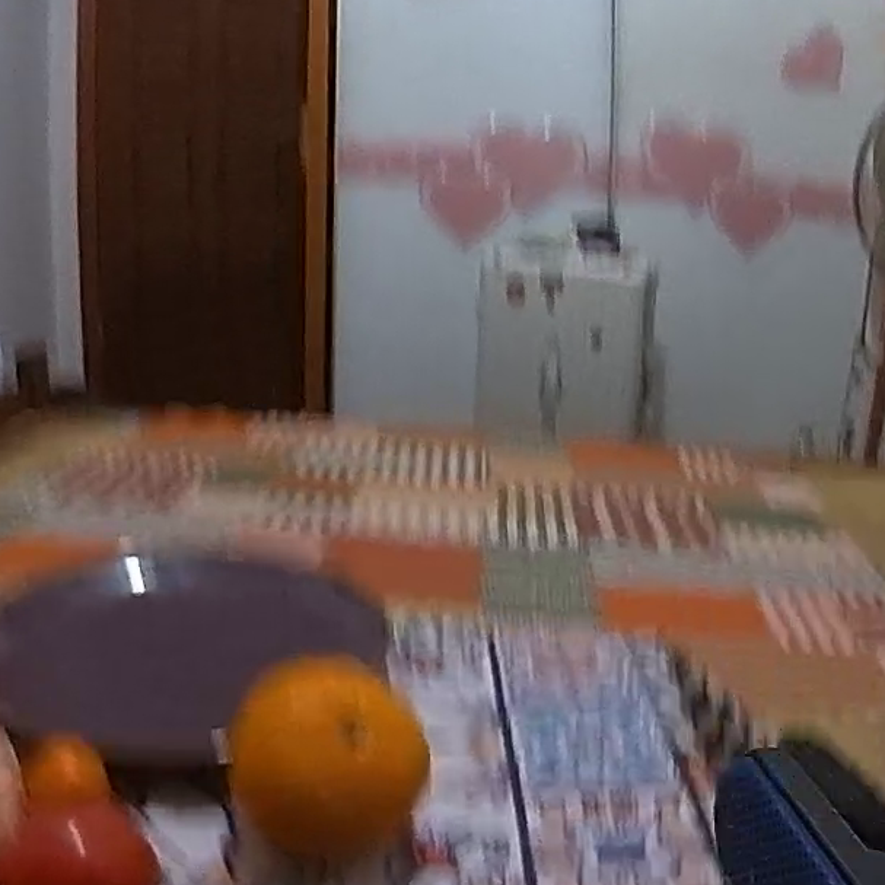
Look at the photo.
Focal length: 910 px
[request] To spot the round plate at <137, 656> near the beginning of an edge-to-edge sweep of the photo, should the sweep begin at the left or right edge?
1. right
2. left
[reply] 2
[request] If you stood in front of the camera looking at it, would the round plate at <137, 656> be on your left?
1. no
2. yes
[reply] 1
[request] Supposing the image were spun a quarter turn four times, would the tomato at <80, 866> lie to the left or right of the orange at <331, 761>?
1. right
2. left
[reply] 2
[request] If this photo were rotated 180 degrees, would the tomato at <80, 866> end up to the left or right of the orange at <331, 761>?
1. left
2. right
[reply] 2
